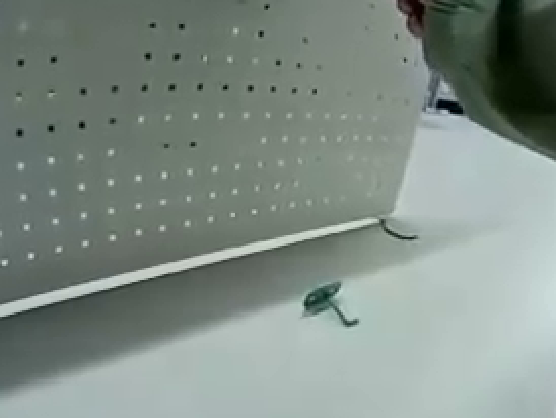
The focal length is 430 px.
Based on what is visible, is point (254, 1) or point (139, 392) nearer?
point (139, 392)

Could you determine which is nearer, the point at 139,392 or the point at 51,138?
the point at 139,392

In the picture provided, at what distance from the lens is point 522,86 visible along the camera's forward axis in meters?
0.187

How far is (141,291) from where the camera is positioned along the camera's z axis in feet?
1.254

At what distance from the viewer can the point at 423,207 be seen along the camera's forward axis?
67.8cm

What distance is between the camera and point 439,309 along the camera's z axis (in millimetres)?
412

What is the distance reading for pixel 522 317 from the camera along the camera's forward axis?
1.360 ft

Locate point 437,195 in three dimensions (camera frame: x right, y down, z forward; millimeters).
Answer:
(289, -28, 750)

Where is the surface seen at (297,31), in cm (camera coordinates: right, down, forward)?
(1.2, -16.8, 38.4)

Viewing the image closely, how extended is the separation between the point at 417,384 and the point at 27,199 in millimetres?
345

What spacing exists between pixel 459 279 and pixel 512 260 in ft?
0.443

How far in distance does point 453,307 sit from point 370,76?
272 millimetres

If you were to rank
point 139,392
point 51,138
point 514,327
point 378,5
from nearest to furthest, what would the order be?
point 139,392 → point 51,138 → point 514,327 → point 378,5

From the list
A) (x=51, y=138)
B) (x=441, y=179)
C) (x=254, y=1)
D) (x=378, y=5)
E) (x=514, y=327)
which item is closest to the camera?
(x=51, y=138)

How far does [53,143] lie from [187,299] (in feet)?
0.596

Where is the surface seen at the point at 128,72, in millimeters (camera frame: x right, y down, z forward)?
(-120, -107, 313)

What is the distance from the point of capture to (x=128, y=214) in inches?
14.35

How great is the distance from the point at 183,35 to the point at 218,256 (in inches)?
8.84

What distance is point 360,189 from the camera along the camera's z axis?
1.777ft

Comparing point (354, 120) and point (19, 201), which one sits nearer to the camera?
point (19, 201)

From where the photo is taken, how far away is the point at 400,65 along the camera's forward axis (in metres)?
0.483

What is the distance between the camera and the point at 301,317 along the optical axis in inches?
14.84

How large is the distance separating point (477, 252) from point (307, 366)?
354 mm
